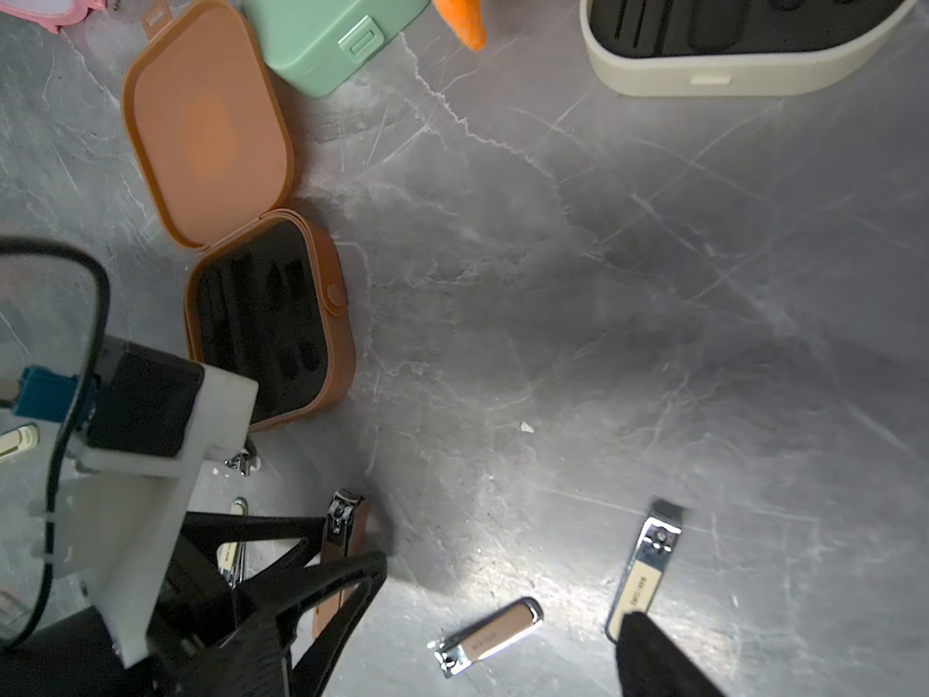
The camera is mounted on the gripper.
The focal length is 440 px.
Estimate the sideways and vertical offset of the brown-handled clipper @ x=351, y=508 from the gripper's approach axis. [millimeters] left 40 mm / down 70 mm
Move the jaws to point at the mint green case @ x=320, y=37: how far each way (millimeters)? left 54 mm / up 136 mm
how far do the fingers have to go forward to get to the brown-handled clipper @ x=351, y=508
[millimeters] 121 mm
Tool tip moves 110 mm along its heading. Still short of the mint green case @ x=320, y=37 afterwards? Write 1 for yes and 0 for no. 1
